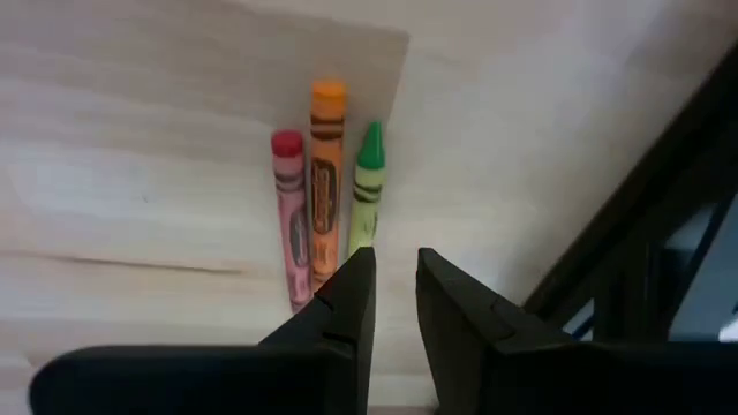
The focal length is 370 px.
Question: Please report how much more distance separates the camera from point (574, 261) than from point (70, 60). I need it in inches. Answer in JSON.
Answer: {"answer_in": 2.1}

Question: Which is the more faraway one, point (34, 315) or point (457, 104)? Answer in JSON.
Answer: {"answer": "point (34, 315)"}

Question: Looking at this photo, what's the depth of point (38, 92), in inches? Answer in JSON.
Answer: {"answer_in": 3.6}

Question: ok so point (604, 188) and point (384, 385), which one is further away from the camera in this shot
Answer in JSON.
Answer: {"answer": "point (384, 385)"}

Question: Calculate the distance from point (604, 188) to point (34, 315). I need it in inches. Answer in JSON.
Answer: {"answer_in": 8.6}

Question: Estimate the true distance between point (70, 60) and point (574, 261). I need it in inches. Answer in JSON.
Answer: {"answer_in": 6.5}

